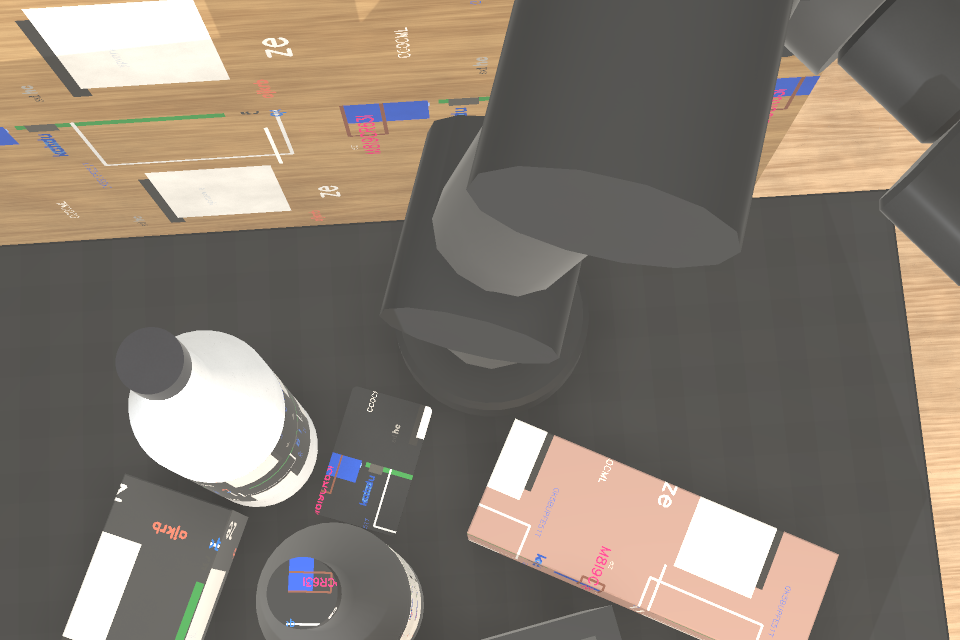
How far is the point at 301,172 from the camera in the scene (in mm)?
1298

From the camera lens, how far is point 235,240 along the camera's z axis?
37.02 inches

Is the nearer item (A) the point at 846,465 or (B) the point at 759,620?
(B) the point at 759,620

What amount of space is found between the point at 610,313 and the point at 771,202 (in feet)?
0.436

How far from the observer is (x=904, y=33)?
0.548 meters

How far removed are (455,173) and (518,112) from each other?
0.203m

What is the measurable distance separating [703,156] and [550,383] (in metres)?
0.453

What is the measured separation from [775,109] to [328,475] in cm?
54.6

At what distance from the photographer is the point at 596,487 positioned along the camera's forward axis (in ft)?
2.733

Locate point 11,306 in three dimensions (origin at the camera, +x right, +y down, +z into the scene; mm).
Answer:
(-309, -9, 932)

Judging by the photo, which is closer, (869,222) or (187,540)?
(187,540)

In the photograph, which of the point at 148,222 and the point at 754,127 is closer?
the point at 754,127

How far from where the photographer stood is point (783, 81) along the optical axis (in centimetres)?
115.3

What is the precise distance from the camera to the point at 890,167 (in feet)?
5.615

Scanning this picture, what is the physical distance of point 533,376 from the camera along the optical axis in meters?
0.884

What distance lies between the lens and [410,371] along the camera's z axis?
35.96 inches

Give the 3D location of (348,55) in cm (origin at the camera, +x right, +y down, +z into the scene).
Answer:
(-9.7, -19.6, 104.5)
